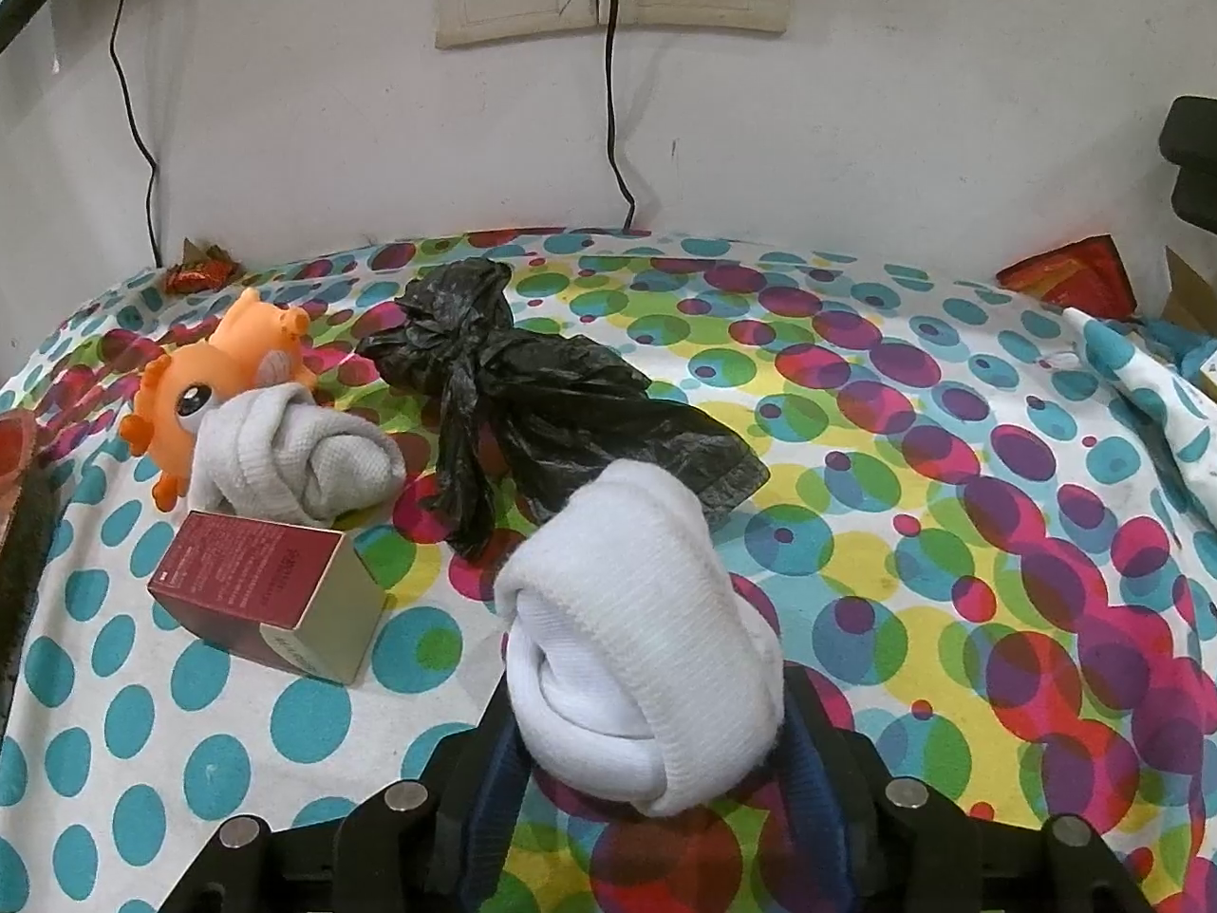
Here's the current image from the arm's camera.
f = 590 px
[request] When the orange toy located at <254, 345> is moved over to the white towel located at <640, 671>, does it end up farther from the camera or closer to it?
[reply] closer
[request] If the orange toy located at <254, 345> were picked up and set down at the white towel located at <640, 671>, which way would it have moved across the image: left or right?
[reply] right
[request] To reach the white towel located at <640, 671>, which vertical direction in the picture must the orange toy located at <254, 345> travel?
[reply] down
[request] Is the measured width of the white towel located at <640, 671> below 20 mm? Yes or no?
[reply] No.
